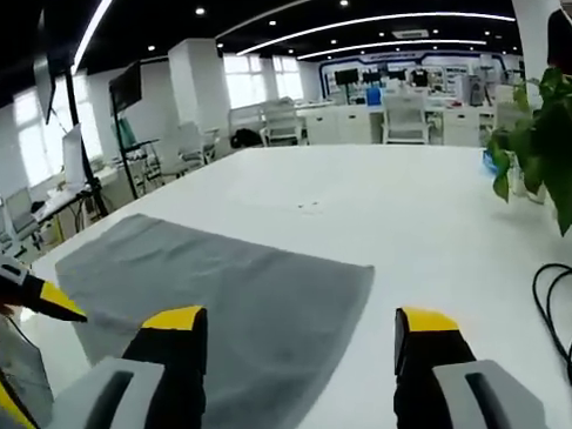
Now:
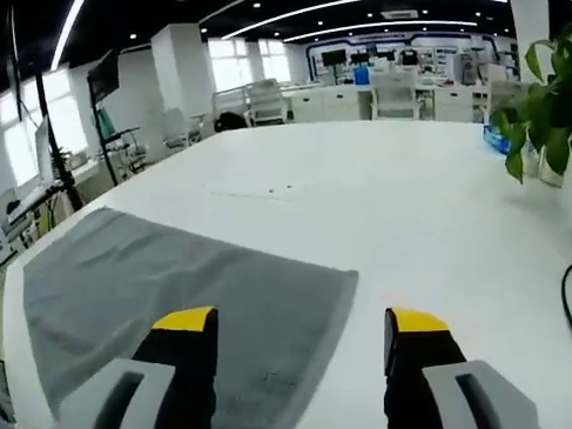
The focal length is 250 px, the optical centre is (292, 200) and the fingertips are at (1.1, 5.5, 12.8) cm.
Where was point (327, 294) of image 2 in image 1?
[347, 286]
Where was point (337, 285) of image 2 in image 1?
[356, 278]
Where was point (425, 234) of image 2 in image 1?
[427, 242]
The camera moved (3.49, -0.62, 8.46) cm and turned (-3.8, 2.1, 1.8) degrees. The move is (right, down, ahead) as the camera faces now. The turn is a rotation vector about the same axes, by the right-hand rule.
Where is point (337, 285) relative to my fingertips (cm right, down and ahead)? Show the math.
In image 1: (356, 278)
Lens distortion: small
Corrected for the turn = (356, 278) rotated by (3.8, -2.1, -1.8) degrees = (347, 258)
Disparity in y = 258 - 285 = -27 px
Pixels from centre = 258 - 200 = 58 px
Depth = (focal length * move down - pixels from centre * move ahead) / disparity = (250 * (-0.62) - 58 * 8.46) / (-27) = (-155 - 490.68) / (-27) = -645.68 / (-27) = 23.9 cm
Right of the camera ≈ 4.5 cm
Down from the camera ≈ 8.5 cm
Offset = (right, down, depth) - fingertips = (4.5, 8.5, 23.9) - (1.1, 5.5, 12.8) = (3.4, 3.0, 11.1) cm
Would closing now pinch that exact spot? no
